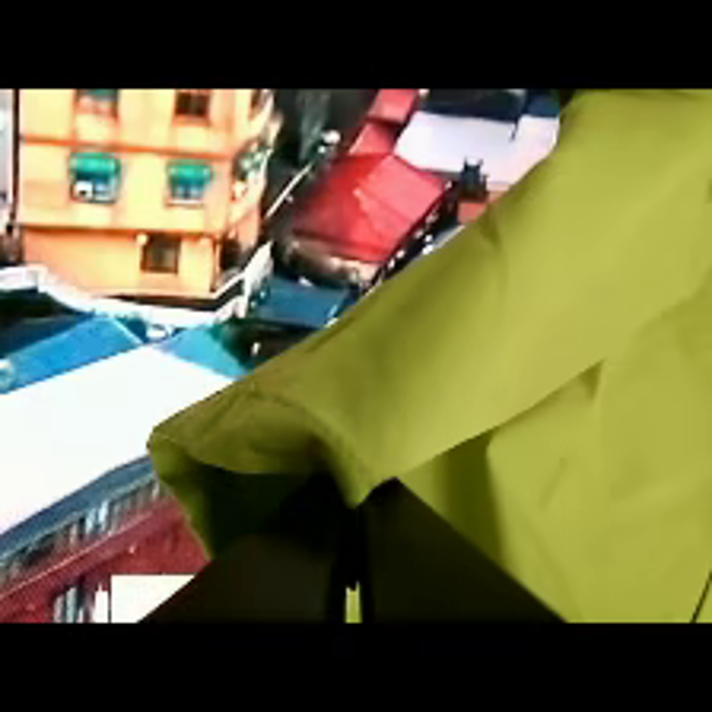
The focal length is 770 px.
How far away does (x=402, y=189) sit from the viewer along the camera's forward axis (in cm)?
27.5

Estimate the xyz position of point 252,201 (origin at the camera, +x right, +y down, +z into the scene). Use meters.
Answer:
(-0.027, -0.057, 0.261)

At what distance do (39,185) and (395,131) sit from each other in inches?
4.76

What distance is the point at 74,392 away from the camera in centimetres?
26.0

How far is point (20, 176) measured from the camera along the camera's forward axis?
0.777 feet

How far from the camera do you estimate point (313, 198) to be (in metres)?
0.267

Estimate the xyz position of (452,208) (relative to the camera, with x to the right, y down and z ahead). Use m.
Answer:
(0.045, -0.059, 0.283)

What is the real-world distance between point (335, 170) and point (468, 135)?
0.052 metres

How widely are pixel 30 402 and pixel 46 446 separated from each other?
0.017m

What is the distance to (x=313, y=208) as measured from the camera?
10.55 inches

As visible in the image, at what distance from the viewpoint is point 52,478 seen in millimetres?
264

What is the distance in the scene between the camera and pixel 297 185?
0.264 m

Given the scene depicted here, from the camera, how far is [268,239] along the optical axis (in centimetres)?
26.6

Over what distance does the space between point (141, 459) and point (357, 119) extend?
14.1 cm

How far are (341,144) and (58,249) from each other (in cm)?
10.1

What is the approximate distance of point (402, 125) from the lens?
0.883 feet

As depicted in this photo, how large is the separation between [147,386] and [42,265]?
0.174 ft

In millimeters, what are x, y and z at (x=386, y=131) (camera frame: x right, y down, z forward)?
(19, -83, 268)
